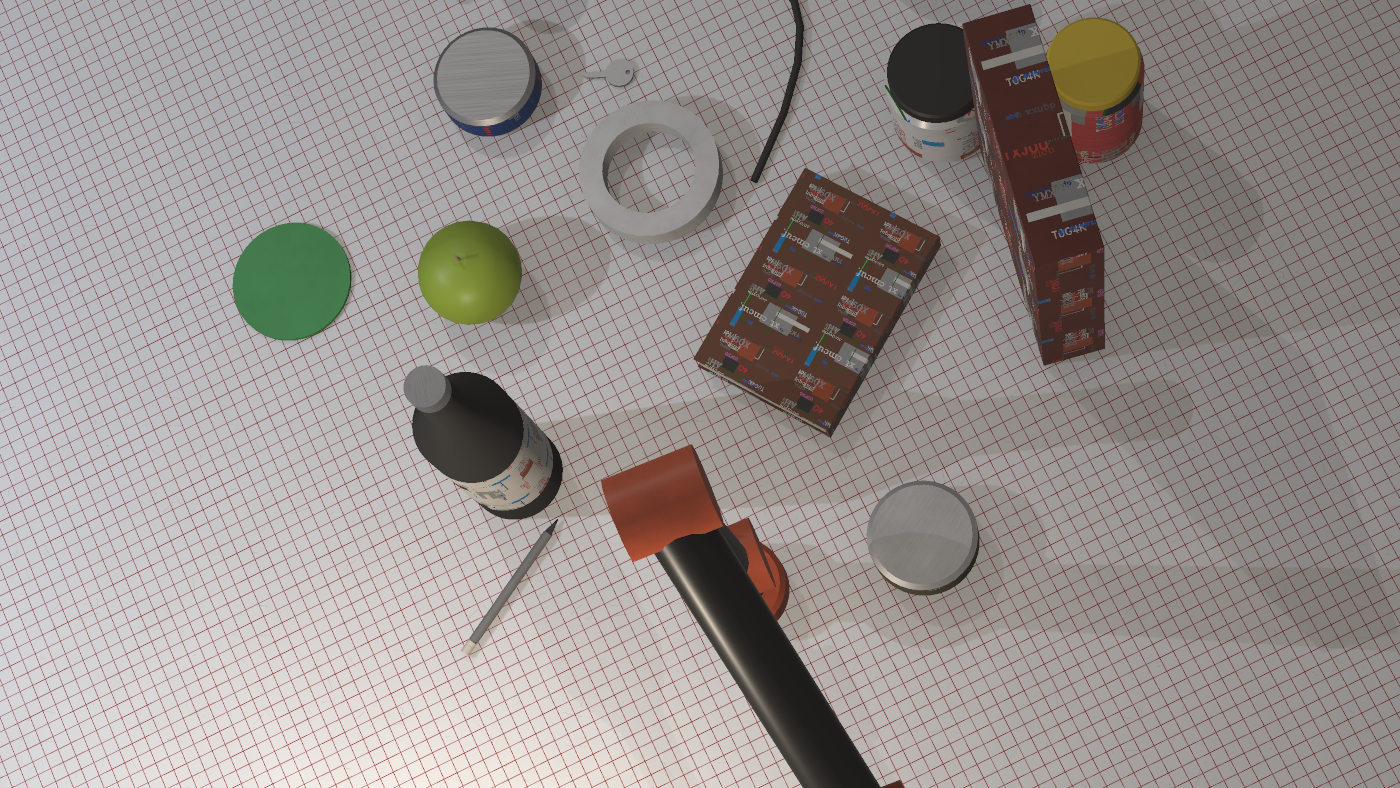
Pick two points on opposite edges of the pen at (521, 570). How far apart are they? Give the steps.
Physical size ~ 12.8 cm
Edges: (464, 653), (557, 519)
Size in the image = sqrt((557 - 464)**2 + (653 - 519)**2) = 163 px
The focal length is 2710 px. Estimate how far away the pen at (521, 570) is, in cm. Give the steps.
Depth = focal length * physical size / size in the image = 2710 * 12.8 / 163 = 212.8 cm
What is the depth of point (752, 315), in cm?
213.8
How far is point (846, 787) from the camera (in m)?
1.753
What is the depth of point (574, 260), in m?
2.196
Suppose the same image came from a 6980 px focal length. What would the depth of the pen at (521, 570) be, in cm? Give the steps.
Depth = focal length * physical size / size in the image = 6980 * 12.8 / 163 = 548.1 cm
